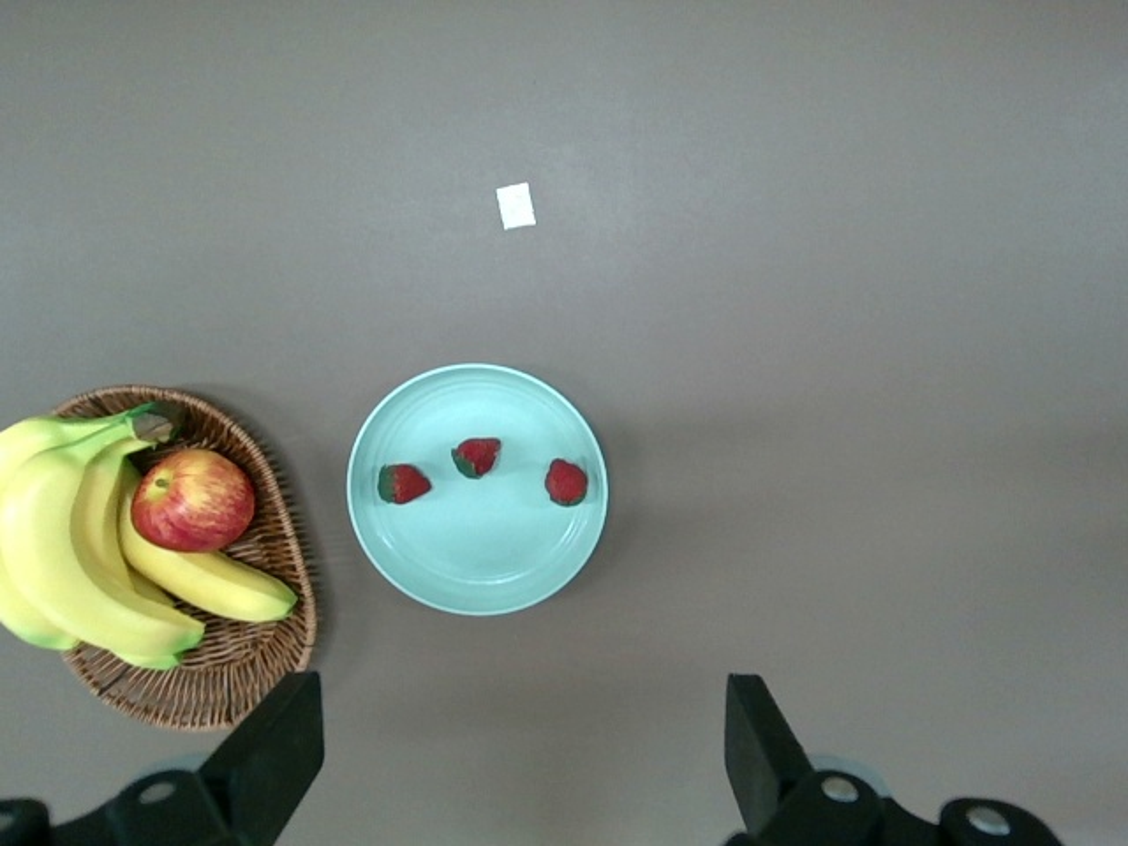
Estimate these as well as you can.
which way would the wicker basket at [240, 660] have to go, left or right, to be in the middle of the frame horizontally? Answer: right
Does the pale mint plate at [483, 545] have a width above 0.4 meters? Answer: no
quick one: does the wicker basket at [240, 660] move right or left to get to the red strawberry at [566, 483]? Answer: right
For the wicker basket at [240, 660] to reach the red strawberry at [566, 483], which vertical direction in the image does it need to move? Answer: up
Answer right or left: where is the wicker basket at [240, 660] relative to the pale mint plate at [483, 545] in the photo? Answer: left
